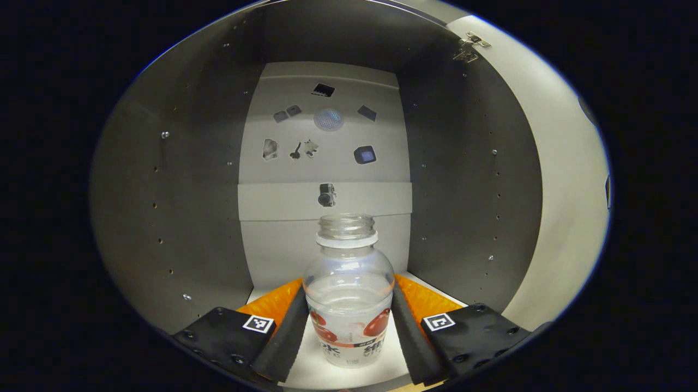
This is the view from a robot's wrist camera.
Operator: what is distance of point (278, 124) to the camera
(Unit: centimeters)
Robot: 30.3 cm
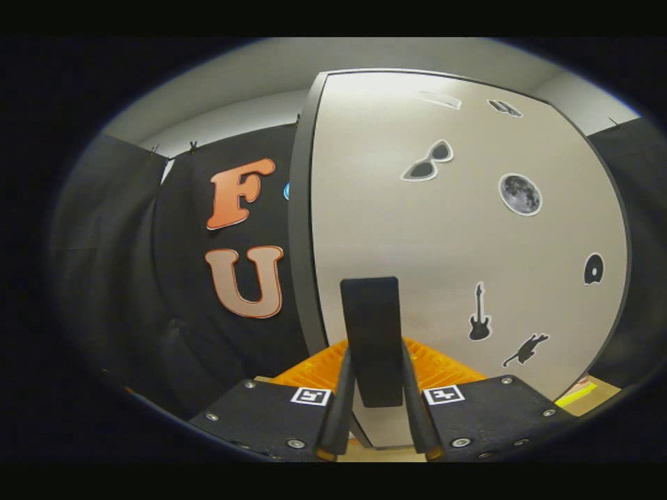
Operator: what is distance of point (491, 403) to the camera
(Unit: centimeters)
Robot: 4.4 cm
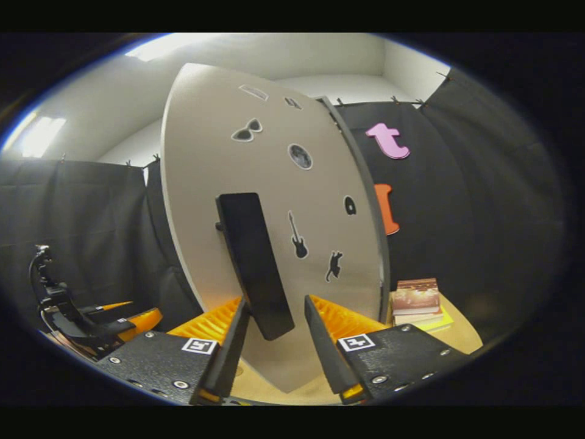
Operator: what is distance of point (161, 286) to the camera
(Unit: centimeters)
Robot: 94.3 cm
